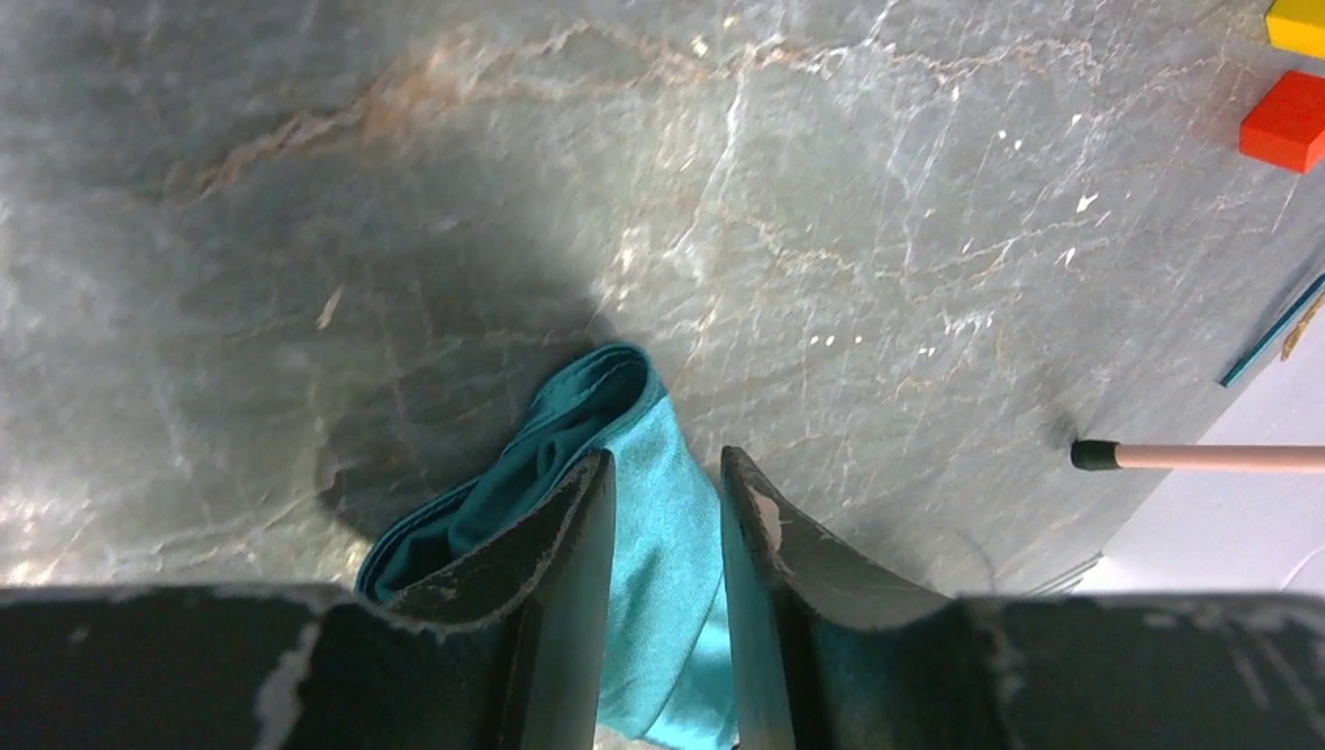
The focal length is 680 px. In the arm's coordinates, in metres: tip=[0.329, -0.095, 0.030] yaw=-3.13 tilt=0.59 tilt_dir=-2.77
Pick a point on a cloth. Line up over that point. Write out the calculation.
Cloth: at (600, 407)
Spot straight below the gripper: (645, 439)
Gap right in the image ≈ -0.008 m
Gap up in the image ≈ 0.008 m
Image right, in the arm's axes = (cos(yaw), sin(yaw)) = (cos(-3.13), sin(-3.13)) = (-1.000, -0.012)
Image up, in the arm's axes = (-sin(yaw), cos(yaw)) = (0.012, -1.000)
Move = gap right · image right + gap up · image up = -0.008 · (-1.000, -0.012) + 0.008 · (0.012, -1.000) = (0.008, -0.008) m
New position = tip + move = (0.329, -0.095) + (0.008, -0.008) = (0.337, -0.103) m
Distance to move = √(0.008² + (-0.008)²) = 0.011 m
Lined up already (within 0.02 m)? 0.011 < 0.02, so yes
